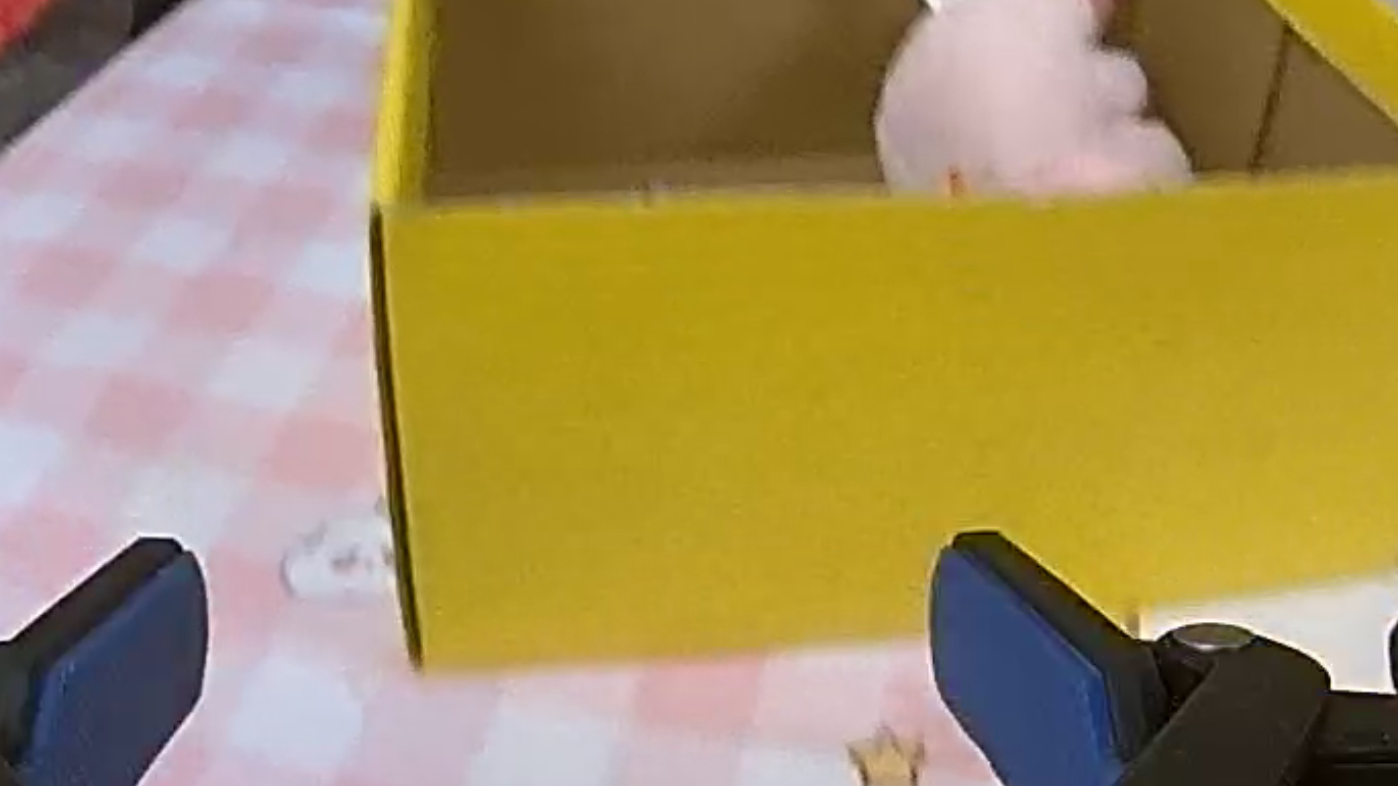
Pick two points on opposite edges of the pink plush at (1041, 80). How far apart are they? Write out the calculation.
True span ~ 7.4 cm
Endpoints: (881, 90), (1142, 75)
Span in the image = sqrt((1142 - 881)**2 + (90 - 75)**2) = 261 px
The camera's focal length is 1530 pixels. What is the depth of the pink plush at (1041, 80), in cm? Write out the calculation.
Depth = focal length * true span / span in the image = 1530 * 7.4 / 261 = 43.4 cm
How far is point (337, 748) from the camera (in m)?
0.289
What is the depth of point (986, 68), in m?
0.402
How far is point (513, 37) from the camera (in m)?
0.455
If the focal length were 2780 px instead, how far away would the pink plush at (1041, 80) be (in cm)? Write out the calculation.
Depth = focal length * true span / span in the image = 2780 * 7.4 / 261 = 78.8 cm
